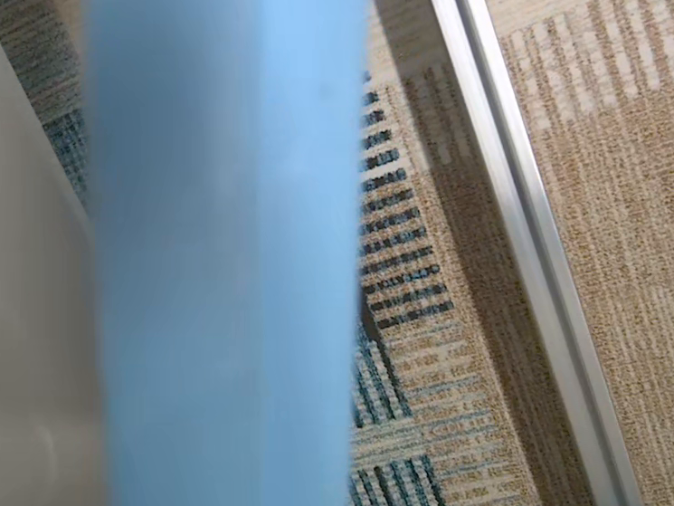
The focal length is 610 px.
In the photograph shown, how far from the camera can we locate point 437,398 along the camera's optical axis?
52.7 centimetres

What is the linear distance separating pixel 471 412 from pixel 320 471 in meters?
0.496

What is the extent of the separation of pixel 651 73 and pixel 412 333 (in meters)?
0.240

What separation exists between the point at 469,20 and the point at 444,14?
0.015 m

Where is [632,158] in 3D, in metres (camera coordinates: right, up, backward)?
(0.196, 0.062, -0.443)

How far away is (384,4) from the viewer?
0.425 m

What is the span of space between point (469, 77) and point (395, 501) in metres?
0.351

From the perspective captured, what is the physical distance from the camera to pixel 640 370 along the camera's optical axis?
497 millimetres

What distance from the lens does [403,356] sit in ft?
1.697

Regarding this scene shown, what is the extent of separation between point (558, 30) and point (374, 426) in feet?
1.055

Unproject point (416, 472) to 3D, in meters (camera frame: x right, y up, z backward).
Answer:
(0.062, -0.169, -0.552)

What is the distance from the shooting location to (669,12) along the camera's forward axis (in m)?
0.406

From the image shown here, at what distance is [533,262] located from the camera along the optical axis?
0.414 metres

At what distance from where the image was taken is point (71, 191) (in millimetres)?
268

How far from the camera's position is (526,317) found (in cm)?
49.6

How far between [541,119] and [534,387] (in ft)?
0.648

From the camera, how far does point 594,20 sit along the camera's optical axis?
1.353 ft

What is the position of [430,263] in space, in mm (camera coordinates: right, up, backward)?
(68, -6, -488)
